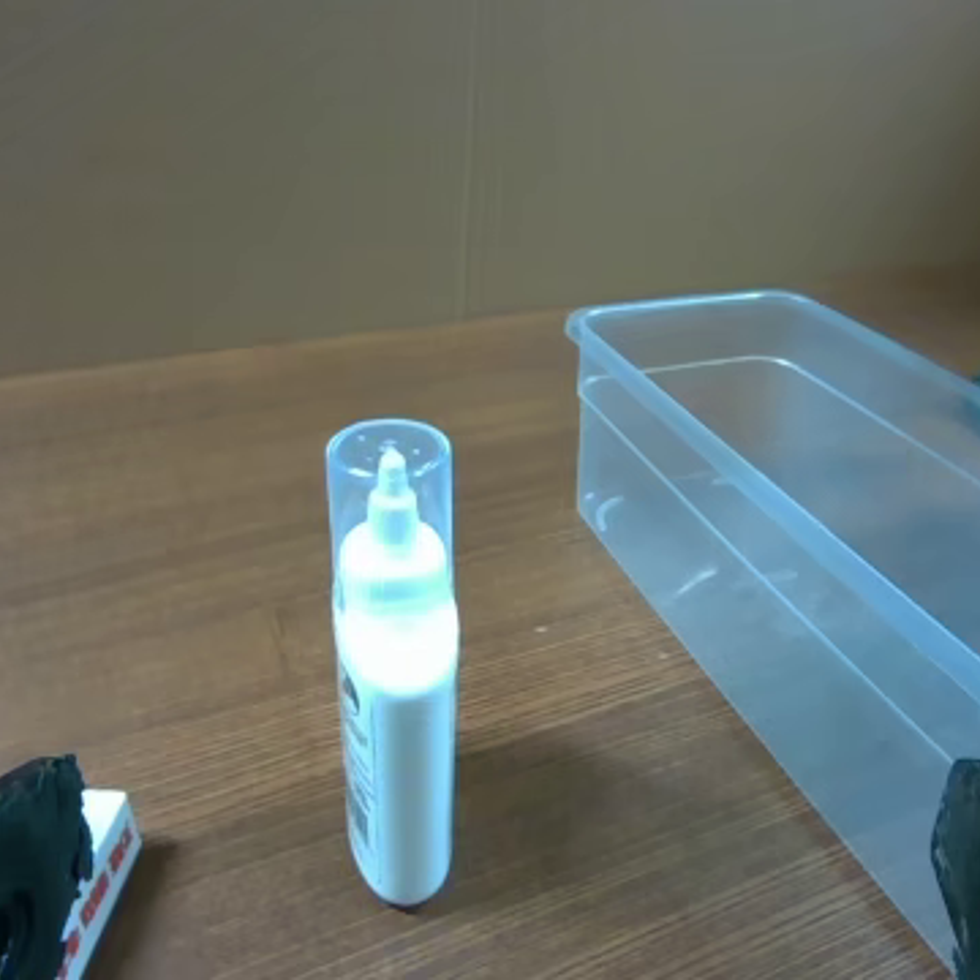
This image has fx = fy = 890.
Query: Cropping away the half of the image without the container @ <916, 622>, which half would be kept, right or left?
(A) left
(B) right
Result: B
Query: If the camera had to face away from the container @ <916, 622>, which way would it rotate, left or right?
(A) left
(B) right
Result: A
